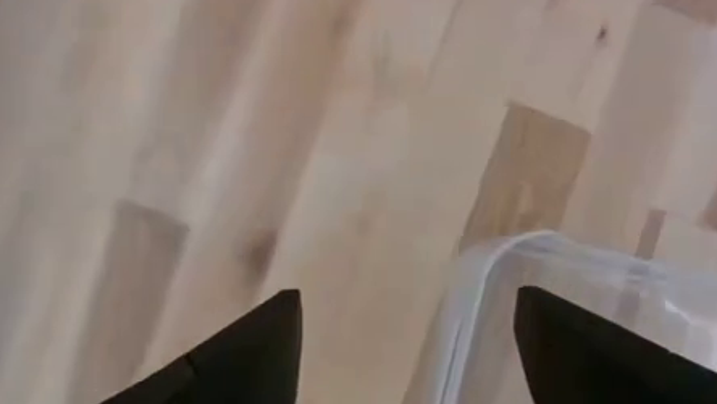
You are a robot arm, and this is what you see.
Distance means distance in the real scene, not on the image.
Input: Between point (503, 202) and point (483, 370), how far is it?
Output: 8.8cm.
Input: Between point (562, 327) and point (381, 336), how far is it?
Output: 19.0cm.
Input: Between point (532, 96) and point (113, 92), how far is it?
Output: 21.2cm.
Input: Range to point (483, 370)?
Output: 27.0cm.
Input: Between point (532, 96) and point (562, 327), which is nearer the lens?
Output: Point (562, 327).
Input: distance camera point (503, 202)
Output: 27.1cm.
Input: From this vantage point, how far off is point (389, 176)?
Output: 26.8cm.
